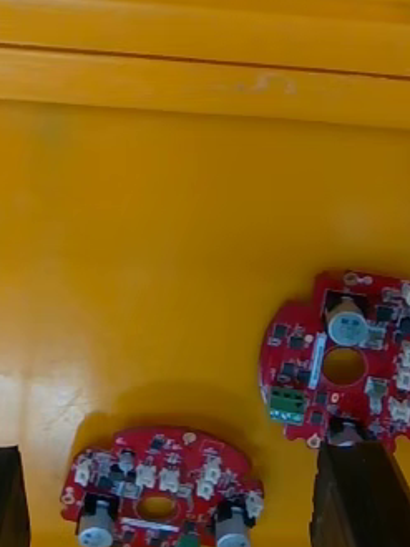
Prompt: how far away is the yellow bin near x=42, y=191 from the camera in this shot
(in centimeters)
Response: 26.4 cm.

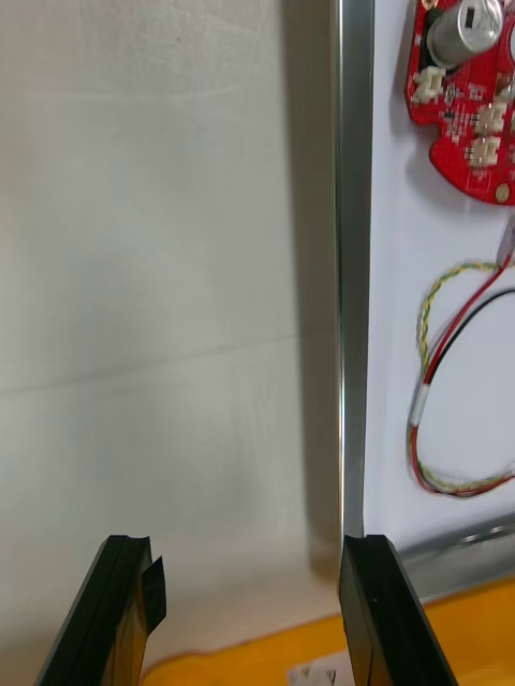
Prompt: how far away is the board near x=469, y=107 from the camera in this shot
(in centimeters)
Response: 14.4 cm.

